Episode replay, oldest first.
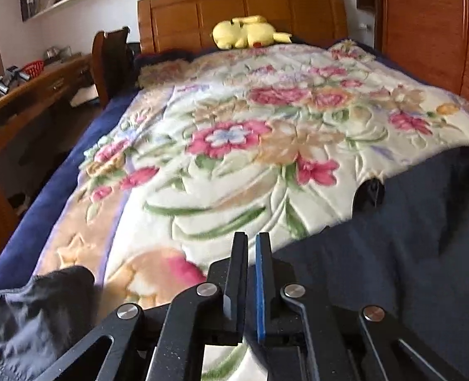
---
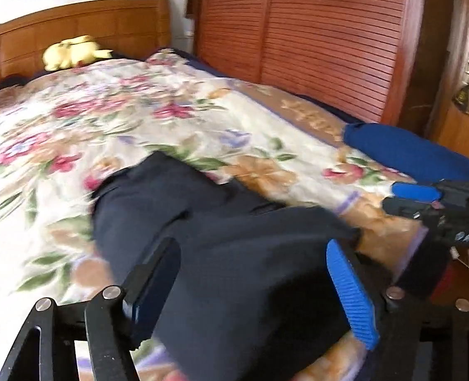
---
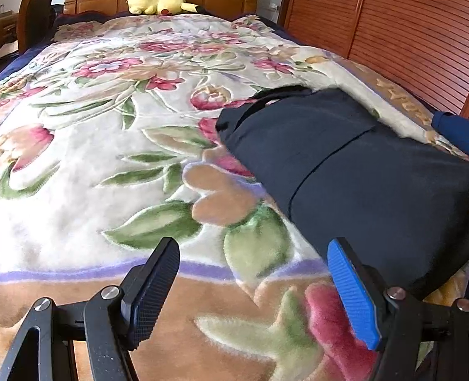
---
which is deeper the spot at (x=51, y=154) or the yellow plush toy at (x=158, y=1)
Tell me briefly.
I'd go with the yellow plush toy at (x=158, y=1).
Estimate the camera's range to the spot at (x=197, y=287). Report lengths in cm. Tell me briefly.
It's 19.5 centimetres away.
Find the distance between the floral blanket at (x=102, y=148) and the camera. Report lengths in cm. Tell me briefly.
About 32.1 centimetres.
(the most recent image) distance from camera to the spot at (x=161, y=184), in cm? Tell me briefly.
Its depth is about 28.7 centimetres.
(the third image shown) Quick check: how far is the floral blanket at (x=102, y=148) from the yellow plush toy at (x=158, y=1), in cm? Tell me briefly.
About 146.6 centimetres.
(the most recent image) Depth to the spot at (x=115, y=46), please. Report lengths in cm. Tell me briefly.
That's 82.5 centimetres.
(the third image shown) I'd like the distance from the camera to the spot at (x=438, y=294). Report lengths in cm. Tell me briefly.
It's 19.0 centimetres away.
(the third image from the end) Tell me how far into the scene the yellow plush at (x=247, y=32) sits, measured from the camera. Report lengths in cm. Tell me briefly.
Its depth is about 128.9 centimetres.
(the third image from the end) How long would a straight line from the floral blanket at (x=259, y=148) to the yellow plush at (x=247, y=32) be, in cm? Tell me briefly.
About 110.4 centimetres.
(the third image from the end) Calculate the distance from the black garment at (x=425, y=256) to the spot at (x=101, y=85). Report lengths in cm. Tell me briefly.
Approximately 121.2 centimetres.
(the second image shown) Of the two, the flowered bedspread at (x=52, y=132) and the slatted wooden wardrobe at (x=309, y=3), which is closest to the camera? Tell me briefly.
Should be the flowered bedspread.
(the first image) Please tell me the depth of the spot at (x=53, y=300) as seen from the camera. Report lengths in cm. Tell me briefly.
The spot at (x=53, y=300) sits about 23.7 centimetres away.
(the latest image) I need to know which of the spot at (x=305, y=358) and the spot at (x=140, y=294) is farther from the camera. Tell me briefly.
Looks like the spot at (x=305, y=358).
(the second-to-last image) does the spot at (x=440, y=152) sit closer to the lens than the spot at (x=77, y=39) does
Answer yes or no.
Yes.
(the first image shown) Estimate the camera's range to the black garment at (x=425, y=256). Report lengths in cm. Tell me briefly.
Maybe 22.5 centimetres.
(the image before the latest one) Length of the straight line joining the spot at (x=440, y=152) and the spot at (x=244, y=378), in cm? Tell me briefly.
About 59.2 centimetres, straight-line.
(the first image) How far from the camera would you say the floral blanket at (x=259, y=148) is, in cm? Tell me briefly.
The floral blanket at (x=259, y=148) sits about 55.9 centimetres away.
